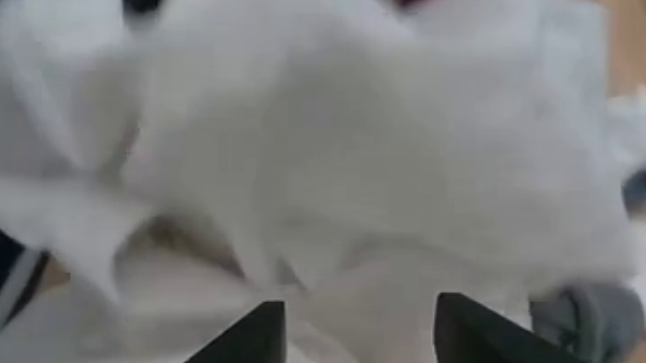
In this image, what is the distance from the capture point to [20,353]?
0.308 meters

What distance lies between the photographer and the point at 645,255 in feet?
1.193

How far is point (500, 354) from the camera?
3.14 inches

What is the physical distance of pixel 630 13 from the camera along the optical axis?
0.544 m

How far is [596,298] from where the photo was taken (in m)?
0.291

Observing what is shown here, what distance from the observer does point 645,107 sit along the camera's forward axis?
379 mm

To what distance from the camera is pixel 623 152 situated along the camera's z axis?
0.378 metres

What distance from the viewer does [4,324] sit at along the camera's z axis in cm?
33.4

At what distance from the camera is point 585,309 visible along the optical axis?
0.946 ft
